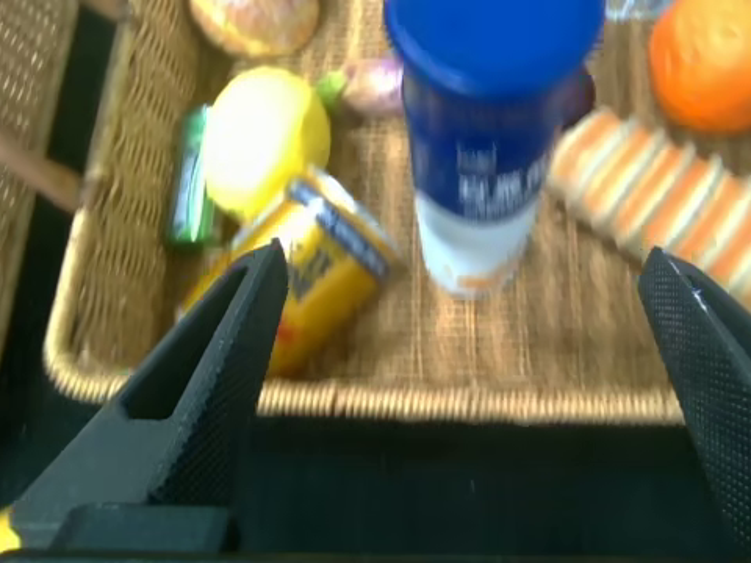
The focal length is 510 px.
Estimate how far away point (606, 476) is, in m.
0.245
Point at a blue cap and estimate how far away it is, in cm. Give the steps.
Pixel: (493, 49)
Edges: (395, 49), (589, 49)
Apparent size = 589 − 395 = 194 px
True size ≈ 4.3 cm
Depth = focal length × true size ÷ apparent size = 510 × 4.3 ÷ 194 = 11.3 cm
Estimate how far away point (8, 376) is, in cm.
29.1
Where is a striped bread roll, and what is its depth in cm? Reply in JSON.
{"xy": [656, 196], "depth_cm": 23.9}
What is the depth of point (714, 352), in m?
0.097
